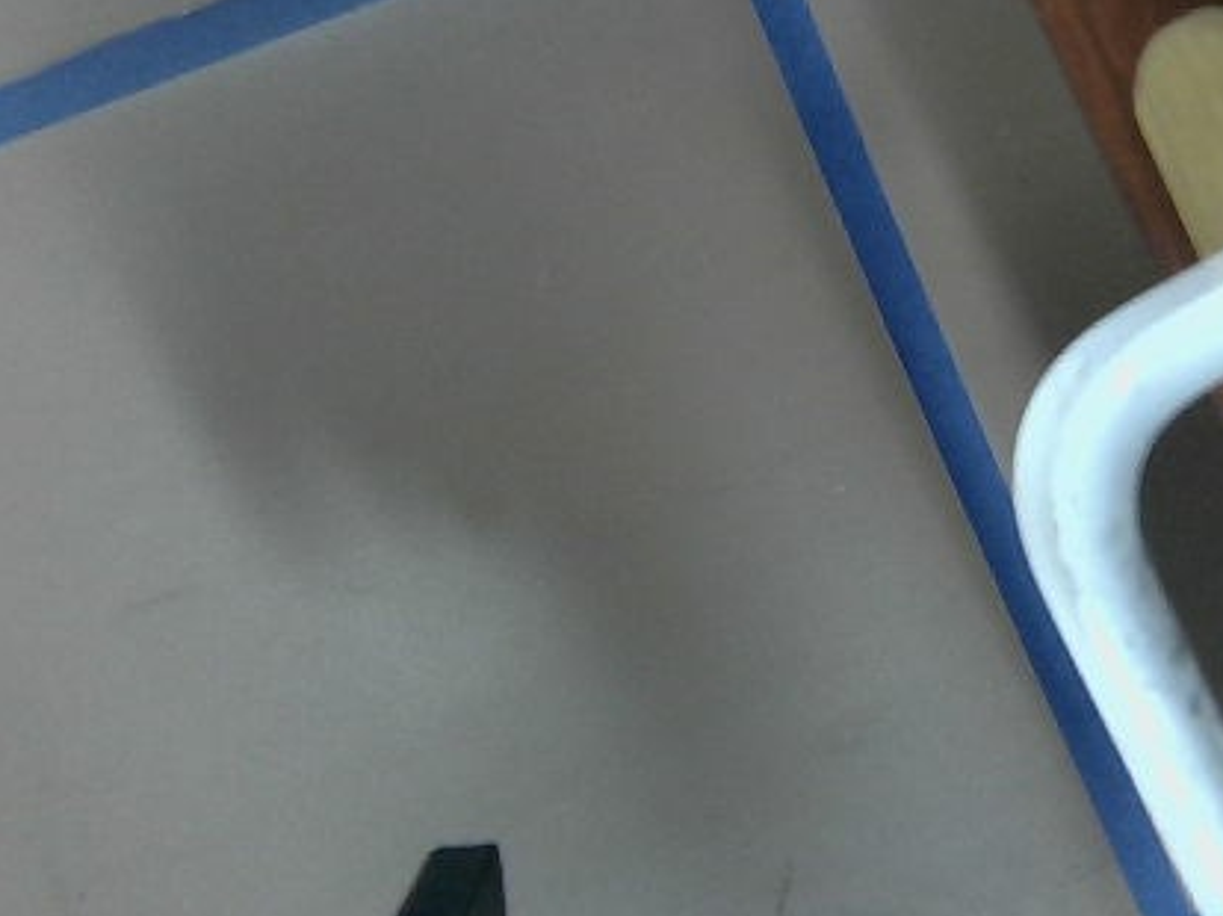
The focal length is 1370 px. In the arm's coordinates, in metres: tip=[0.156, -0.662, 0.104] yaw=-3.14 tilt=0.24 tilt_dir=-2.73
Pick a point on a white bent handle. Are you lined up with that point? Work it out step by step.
White bent handle: at (1189, 335)
Where the gripper would land: (752, 666)
Offset right in the picture ~ 0.016 m
Offset up in the picture ~ 0.062 m
Picture right, in the arm's axes = (cos(yaw), sin(yaw)) = (cos(-3.14), sin(-3.14)) = (-1.000, -0.002)
Picture up, in the arm's axes = (-sin(yaw), cos(yaw)) = (0.002, -1.000)
Move = offset right * picture right + offset up * picture up = 0.016 * (-1.000, -0.002) + 0.062 * (0.002, -1.000) = (-0.016, -0.062) m
New position = tip + move = (0.156, -0.662) + (-0.016, -0.062) = (0.140, -0.724) m
Distance to move = sqrt((-0.016)**2 + (-0.062)**2) = 0.064 m
Lined up (within 0.02 m)? 0.064 >= 0.02, so no
